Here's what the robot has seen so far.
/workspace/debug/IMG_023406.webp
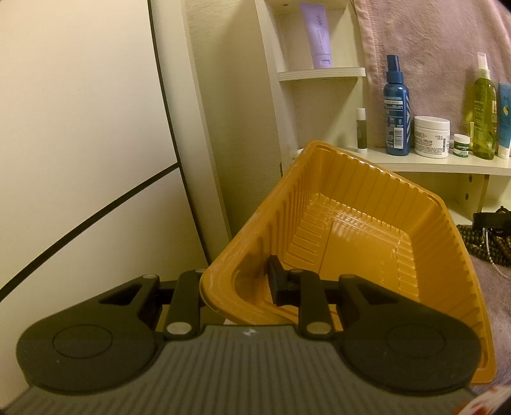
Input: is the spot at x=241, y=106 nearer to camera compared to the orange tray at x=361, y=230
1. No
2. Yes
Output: 1.
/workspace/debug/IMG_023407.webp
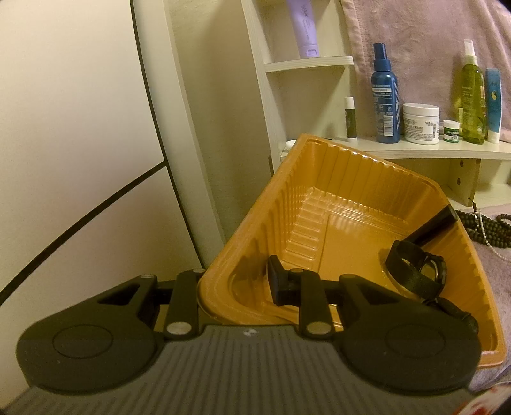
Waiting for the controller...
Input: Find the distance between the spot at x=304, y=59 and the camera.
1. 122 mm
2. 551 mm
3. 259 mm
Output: 3.
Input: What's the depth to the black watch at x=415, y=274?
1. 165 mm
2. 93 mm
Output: 1.
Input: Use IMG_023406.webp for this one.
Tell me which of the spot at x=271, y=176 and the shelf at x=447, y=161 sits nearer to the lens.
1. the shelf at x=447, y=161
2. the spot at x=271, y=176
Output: 1.
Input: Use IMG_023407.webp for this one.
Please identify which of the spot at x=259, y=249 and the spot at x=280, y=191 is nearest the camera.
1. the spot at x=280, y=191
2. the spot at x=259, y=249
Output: 2.
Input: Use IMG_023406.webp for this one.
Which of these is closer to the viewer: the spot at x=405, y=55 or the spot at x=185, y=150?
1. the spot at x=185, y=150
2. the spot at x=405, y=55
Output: 2.
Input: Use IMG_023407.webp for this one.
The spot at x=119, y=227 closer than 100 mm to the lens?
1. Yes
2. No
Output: 2.
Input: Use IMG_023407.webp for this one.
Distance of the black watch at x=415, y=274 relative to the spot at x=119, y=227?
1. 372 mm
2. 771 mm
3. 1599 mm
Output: 1.
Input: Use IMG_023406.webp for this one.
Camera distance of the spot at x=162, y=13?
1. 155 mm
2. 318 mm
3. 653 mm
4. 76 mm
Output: 2.
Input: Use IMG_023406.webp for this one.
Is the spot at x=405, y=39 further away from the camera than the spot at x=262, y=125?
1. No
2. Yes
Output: 1.
